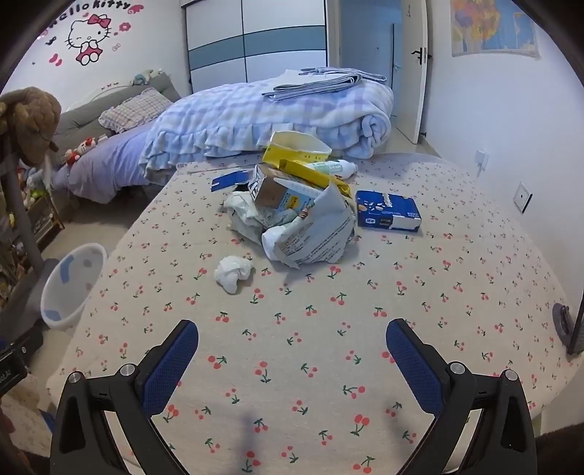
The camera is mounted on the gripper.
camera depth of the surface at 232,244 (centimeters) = 28.0
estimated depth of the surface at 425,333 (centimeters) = 18.1
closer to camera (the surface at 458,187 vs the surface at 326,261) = surface at 326,261
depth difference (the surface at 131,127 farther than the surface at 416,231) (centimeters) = 80.7
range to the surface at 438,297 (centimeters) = 20.8
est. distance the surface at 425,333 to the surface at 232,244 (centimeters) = 24.3
